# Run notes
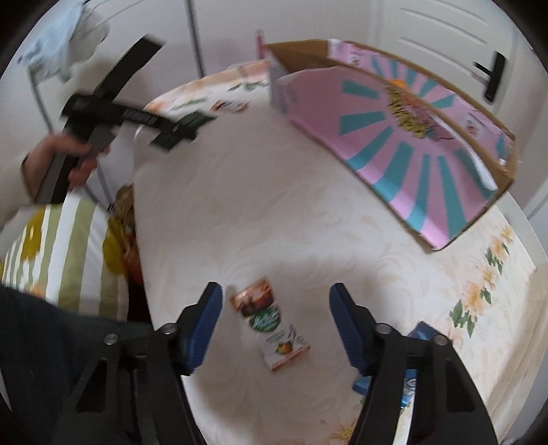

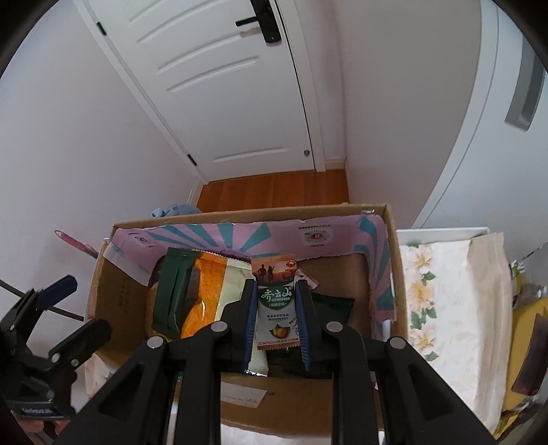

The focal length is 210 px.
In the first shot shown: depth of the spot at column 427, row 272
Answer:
about 0.135 meters
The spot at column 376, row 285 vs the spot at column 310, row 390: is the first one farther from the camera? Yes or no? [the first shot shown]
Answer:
yes
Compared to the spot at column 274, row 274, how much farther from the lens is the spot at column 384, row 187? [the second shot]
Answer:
about 0.258 meters
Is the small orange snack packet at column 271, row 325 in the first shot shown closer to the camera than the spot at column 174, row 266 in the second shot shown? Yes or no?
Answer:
yes
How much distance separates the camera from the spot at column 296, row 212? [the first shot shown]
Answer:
about 0.167 meters
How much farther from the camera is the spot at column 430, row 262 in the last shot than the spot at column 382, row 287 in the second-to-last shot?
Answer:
0.068 meters
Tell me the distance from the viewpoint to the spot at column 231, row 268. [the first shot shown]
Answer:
about 0.144 meters
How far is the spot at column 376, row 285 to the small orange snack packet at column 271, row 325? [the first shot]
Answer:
about 0.078 meters
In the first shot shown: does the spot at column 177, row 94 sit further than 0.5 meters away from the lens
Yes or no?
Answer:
no
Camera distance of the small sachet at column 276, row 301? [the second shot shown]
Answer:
about 0.115 meters
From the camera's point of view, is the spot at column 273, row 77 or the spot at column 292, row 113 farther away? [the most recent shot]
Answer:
the spot at column 292, row 113
